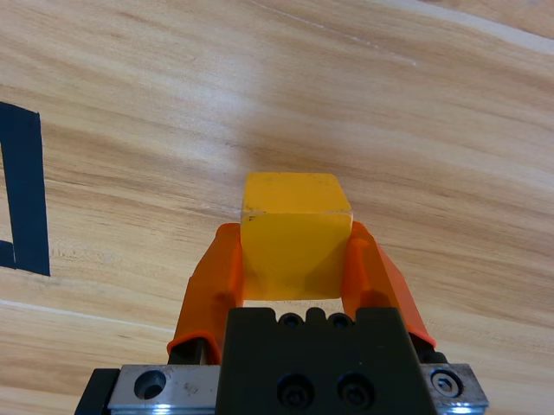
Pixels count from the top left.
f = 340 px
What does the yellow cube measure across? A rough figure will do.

4 cm.

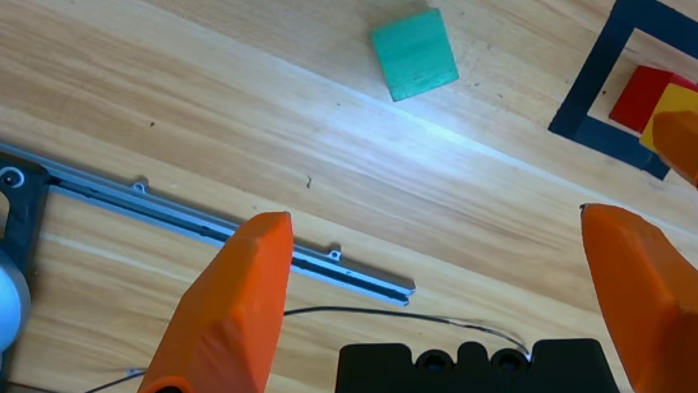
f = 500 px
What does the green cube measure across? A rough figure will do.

4 cm.

